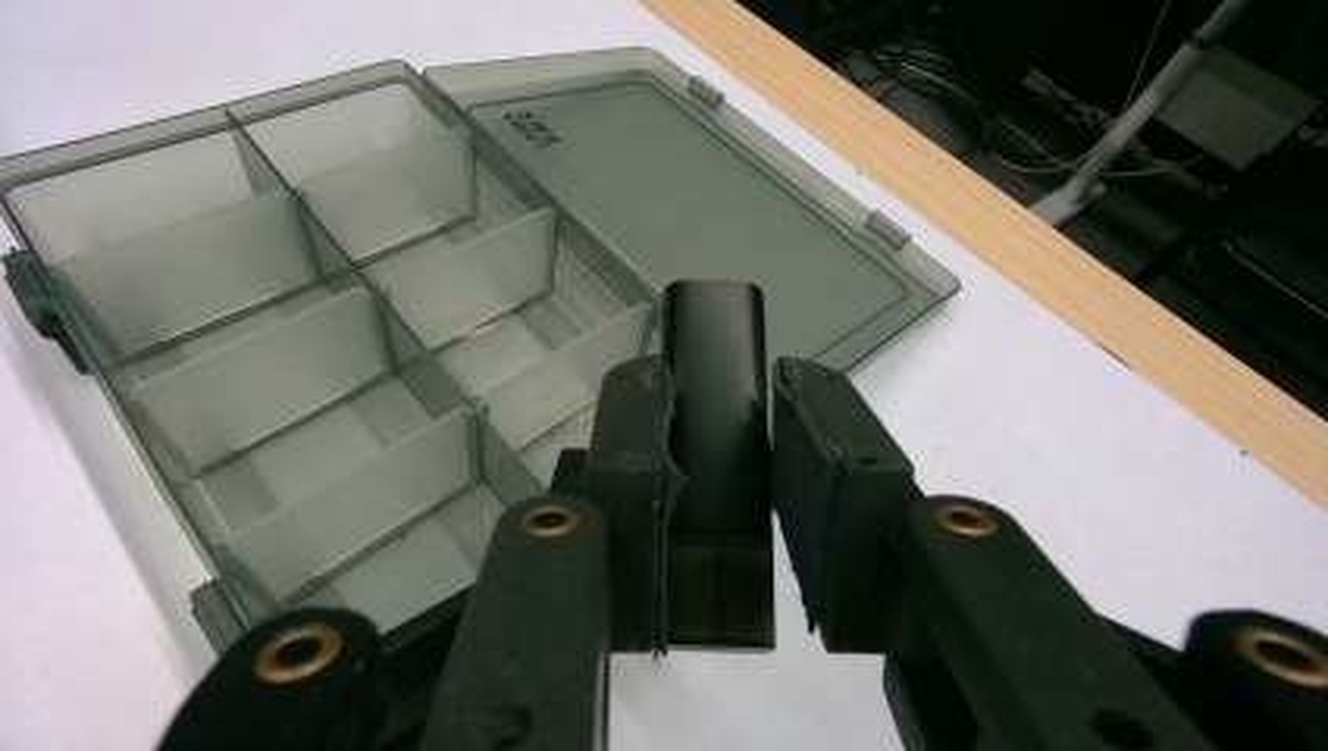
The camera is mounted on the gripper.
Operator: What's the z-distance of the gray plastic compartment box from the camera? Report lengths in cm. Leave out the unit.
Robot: 19.1
